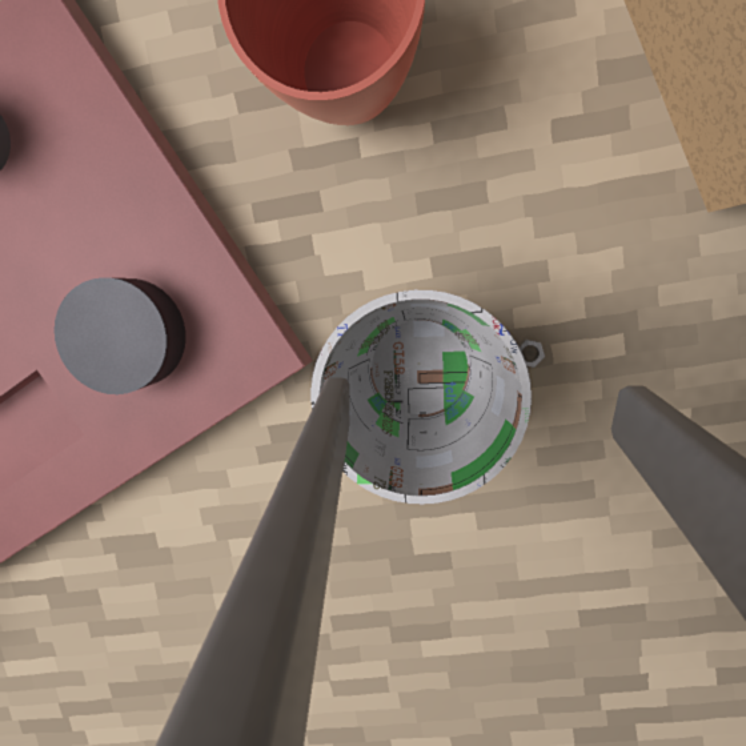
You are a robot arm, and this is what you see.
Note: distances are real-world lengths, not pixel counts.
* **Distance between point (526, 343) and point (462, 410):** 1.4 in
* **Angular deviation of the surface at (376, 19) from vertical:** 16°
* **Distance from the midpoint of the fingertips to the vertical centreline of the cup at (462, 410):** 0.6 in
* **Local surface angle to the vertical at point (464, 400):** 14°
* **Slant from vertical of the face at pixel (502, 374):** 9°
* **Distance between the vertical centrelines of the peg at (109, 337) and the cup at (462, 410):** 4.4 in
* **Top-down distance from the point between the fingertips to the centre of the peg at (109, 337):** 5.0 in
